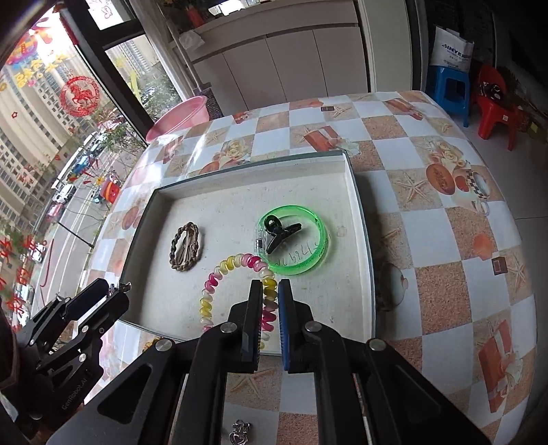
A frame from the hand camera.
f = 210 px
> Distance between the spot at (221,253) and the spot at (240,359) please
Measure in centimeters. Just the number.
18
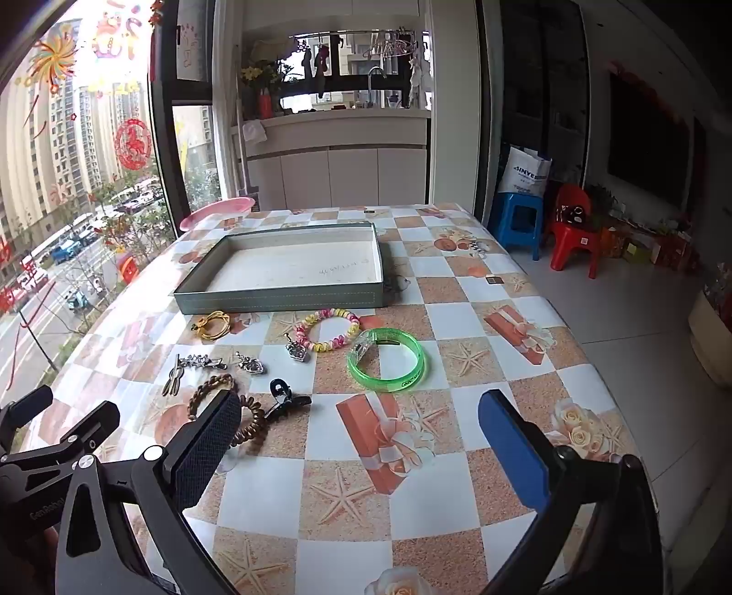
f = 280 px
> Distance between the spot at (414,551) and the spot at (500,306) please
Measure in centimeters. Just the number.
30
